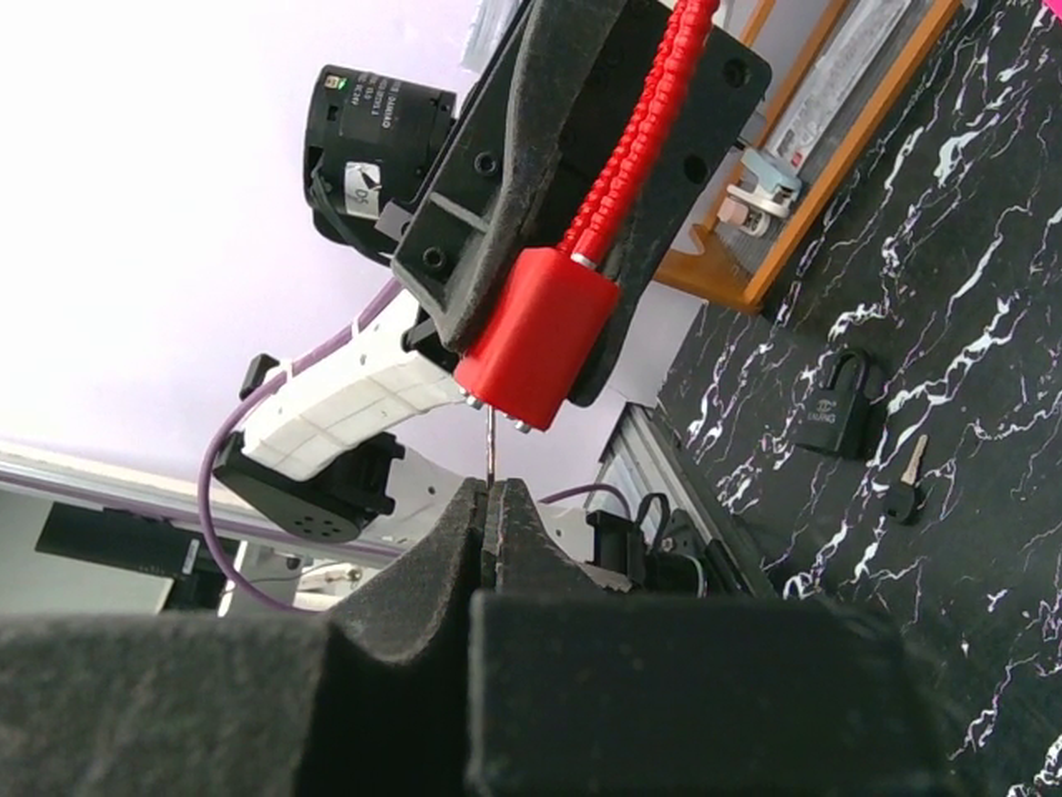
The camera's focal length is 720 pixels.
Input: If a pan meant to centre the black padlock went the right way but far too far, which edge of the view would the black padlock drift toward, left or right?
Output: Left
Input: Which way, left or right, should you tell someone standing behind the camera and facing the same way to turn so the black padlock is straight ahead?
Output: Right
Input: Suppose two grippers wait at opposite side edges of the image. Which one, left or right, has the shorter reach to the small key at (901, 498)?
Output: Right
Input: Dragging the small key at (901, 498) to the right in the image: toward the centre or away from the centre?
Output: Away from the centre
